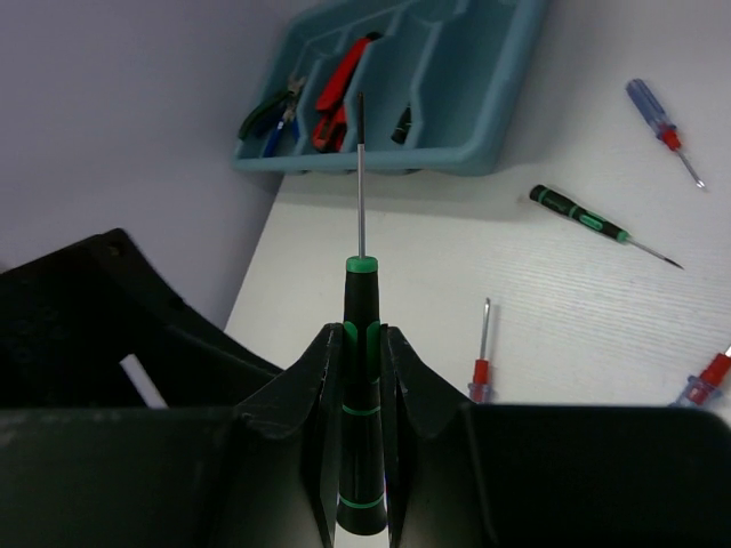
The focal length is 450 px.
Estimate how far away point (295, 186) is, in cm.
77.3
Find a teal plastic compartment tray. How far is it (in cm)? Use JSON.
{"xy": [450, 57], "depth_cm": 53.2}
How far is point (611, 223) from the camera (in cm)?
38.6
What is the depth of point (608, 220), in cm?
38.8
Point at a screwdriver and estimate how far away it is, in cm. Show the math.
Pixel: (549, 199)
Opposite edges: (533, 190), (679, 263)
Size in the image = sqrt((679 - 533)**2 + (263 - 190)**2) = 163 px
Actual size ~ 13.7 cm
Distance from the camera = focal length * actual size / size in the image = 450 * 13.7 / 163 = 37.8 cm
